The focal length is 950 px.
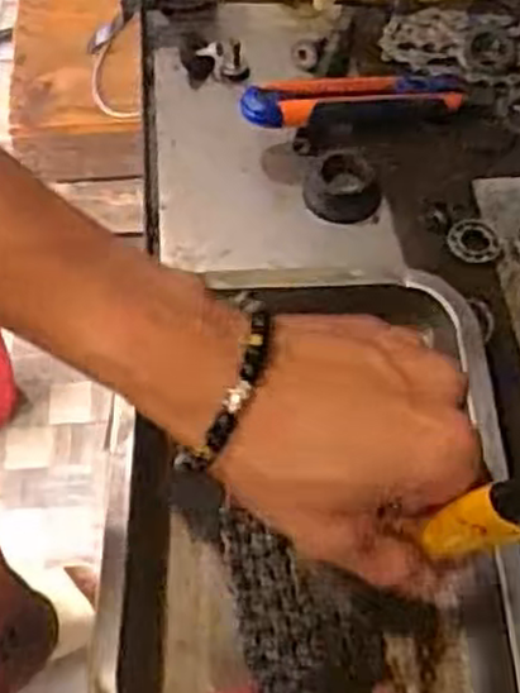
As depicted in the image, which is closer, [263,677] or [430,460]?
[430,460]

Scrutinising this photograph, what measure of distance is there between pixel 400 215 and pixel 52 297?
0.317 metres

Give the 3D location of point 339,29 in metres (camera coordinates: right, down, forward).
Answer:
(0.056, -0.224, 0.663)

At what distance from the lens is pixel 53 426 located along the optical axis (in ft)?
4.941

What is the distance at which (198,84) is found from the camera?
0.647m

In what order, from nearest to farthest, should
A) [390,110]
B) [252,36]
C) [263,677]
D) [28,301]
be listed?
1. [28,301]
2. [263,677]
3. [390,110]
4. [252,36]

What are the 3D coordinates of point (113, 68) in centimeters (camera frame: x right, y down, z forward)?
(-20.2, -38.1, 127.1)

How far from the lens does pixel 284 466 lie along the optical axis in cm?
32.6

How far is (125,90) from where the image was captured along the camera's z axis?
1.268 meters

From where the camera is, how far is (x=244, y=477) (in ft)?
1.090

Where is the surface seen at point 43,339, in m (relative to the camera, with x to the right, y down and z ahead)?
(-0.074, -0.003, 0.320)

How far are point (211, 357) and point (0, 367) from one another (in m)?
1.063

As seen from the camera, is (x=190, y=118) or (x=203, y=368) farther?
(x=190, y=118)

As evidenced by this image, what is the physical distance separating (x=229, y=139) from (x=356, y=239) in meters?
0.118

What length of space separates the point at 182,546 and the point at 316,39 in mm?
367

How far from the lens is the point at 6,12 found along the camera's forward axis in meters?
2.046

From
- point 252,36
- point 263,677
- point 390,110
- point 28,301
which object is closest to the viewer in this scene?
point 28,301

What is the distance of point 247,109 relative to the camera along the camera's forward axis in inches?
23.04

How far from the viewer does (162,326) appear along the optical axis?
324 mm

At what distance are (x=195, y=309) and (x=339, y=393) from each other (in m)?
0.058

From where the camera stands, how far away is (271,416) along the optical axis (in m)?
0.325

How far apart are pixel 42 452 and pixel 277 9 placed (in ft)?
3.209
